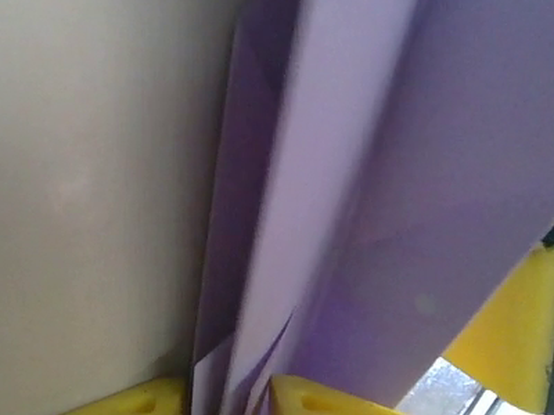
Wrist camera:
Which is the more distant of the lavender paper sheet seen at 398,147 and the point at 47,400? the lavender paper sheet seen at 398,147
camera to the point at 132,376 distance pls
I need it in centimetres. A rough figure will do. 8 centimetres
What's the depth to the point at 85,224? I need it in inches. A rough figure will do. 3 inches
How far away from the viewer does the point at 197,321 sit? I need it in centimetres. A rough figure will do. 9 centimetres
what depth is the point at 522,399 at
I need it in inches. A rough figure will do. 4 inches
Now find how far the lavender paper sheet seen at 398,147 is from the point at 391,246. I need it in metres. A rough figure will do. 0.02 metres
